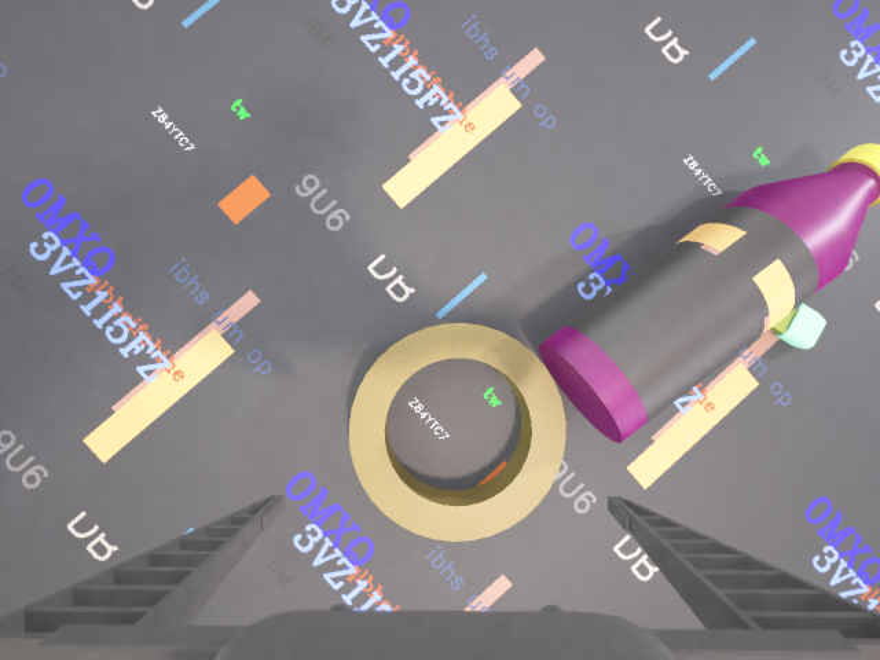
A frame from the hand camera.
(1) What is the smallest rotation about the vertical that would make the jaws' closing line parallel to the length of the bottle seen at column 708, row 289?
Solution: 36 deg
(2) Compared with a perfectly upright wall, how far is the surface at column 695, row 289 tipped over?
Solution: 63 deg
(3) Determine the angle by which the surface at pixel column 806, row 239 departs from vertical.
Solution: 86 deg
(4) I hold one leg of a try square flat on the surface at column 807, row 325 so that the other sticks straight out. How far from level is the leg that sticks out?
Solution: 89 deg
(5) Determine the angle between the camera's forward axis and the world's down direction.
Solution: 3 deg
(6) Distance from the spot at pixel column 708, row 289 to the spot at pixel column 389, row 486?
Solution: 0.178 metres
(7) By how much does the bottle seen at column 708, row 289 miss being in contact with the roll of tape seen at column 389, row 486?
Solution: 0.004 metres
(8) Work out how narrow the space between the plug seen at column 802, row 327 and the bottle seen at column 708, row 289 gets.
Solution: 0.010 metres
